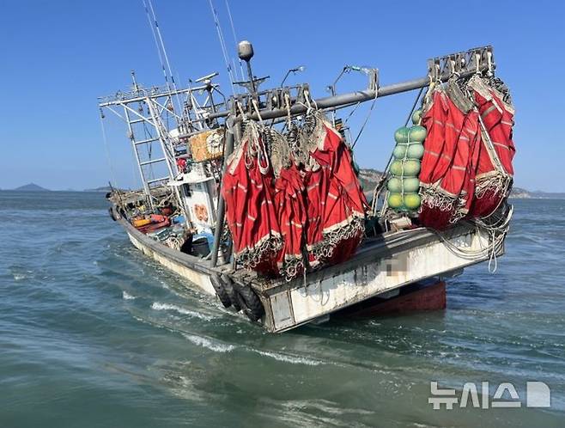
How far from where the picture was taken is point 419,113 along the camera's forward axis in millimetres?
8414

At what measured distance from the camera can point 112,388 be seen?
21.0 ft

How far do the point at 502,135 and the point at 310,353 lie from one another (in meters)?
4.91

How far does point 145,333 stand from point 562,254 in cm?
1756

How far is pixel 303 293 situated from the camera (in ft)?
24.7

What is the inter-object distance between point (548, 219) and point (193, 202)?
122ft

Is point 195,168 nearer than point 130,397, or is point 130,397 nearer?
point 130,397

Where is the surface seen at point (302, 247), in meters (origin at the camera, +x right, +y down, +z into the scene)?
(0.29, 0.48, 6.91)

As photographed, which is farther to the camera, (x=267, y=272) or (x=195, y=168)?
(x=195, y=168)

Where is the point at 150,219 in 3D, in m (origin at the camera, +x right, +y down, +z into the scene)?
(-5.48, 0.23, 19.77)

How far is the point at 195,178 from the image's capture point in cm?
1371

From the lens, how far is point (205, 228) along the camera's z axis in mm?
14234

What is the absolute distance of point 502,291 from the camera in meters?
12.2

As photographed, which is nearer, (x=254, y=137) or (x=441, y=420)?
(x=441, y=420)

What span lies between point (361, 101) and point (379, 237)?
238 cm

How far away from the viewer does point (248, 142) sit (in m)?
6.85

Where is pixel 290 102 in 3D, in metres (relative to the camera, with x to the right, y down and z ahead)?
(0.13, -1.73, 7.38)

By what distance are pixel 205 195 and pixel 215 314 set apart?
4448 millimetres

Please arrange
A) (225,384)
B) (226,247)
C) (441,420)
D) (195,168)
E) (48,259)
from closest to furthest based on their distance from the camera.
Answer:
(441,420) → (225,384) → (226,247) → (195,168) → (48,259)

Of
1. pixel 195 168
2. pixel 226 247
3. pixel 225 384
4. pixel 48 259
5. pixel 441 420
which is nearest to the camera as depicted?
pixel 441 420

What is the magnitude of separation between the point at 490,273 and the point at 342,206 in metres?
9.91

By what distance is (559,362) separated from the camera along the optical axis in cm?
729

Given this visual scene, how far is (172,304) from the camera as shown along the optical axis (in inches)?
438
